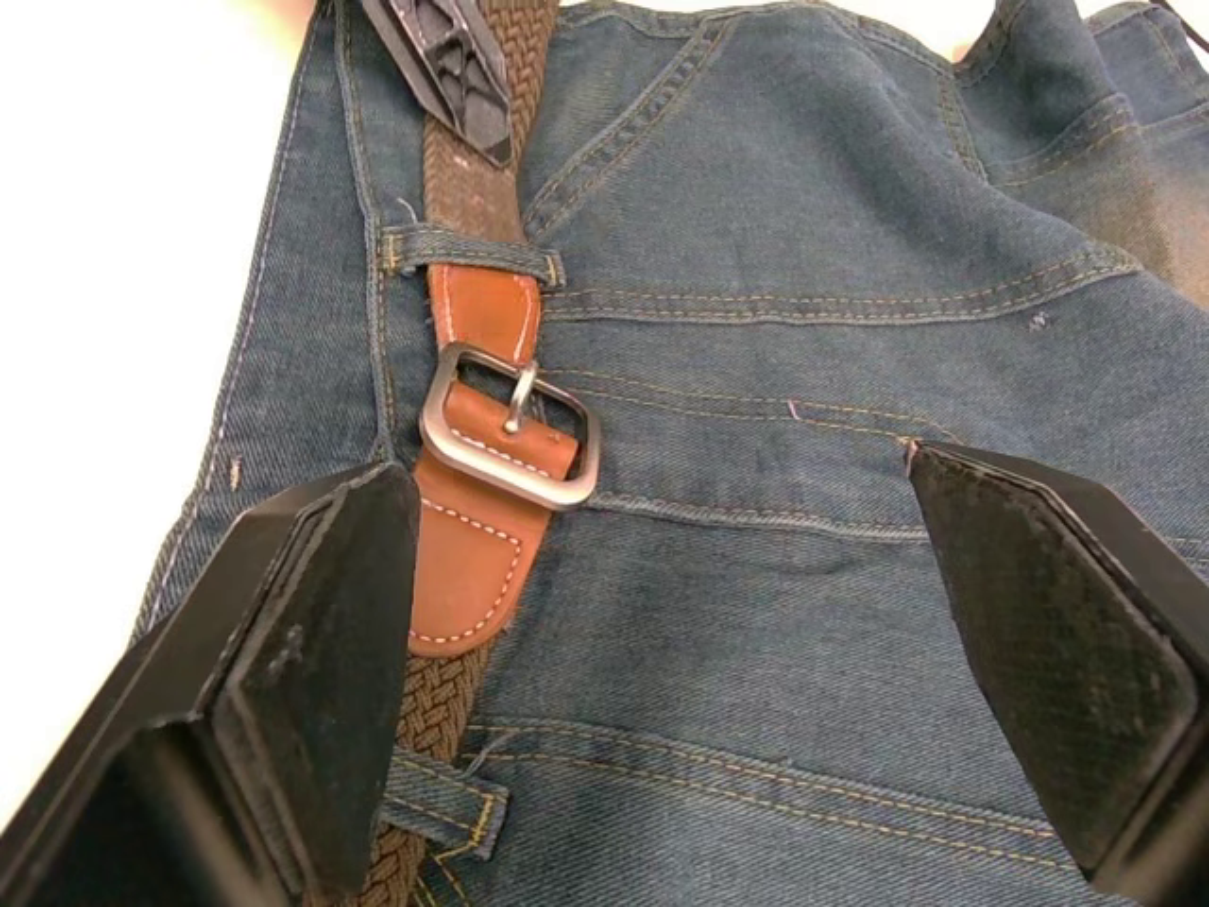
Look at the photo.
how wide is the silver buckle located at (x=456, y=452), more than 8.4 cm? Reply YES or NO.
NO

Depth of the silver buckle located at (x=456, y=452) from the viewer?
roughly 15.5 cm

